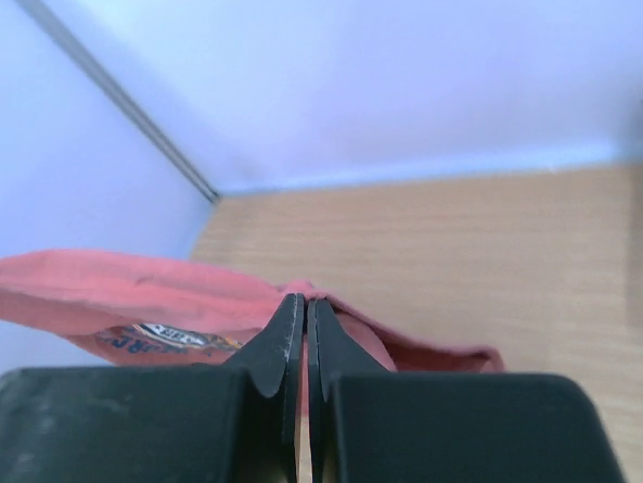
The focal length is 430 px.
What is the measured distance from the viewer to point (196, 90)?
85.3cm

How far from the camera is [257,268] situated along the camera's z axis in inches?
33.94

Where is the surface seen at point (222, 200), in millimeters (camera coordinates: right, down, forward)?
(-252, -105, 1082)

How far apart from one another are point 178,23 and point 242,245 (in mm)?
441

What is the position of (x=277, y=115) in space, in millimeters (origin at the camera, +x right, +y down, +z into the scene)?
(-88, -248, 838)

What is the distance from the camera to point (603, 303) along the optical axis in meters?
0.527

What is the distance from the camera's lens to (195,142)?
100.2 centimetres

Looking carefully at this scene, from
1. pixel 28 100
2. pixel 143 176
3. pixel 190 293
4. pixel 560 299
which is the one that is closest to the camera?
pixel 190 293

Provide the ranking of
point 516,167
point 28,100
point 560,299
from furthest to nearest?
1. point 28,100
2. point 516,167
3. point 560,299

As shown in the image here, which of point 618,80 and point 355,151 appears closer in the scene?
point 618,80

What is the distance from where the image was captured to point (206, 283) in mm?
201

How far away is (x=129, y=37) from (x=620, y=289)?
895 millimetres

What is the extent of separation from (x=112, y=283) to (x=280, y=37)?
59.1 centimetres

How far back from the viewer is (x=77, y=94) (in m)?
0.862

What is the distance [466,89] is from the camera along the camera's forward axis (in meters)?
0.660

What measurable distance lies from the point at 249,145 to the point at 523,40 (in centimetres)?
56.8

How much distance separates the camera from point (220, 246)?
0.966 m

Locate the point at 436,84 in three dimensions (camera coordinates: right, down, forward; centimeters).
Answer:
(18.0, -24.7, 67.0)

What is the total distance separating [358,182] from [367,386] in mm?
857

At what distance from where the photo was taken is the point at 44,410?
1.25 inches

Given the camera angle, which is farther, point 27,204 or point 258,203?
point 258,203

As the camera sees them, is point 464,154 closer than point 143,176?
Yes

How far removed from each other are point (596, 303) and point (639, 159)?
24.8 centimetres
